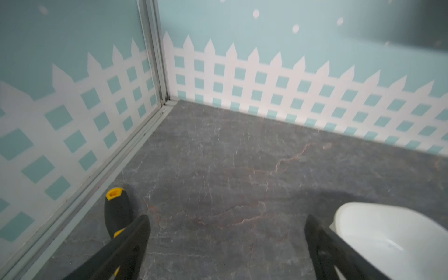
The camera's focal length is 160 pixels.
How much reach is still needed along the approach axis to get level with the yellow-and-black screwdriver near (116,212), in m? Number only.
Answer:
0.079
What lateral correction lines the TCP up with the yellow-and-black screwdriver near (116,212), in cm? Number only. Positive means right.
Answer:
-14.5
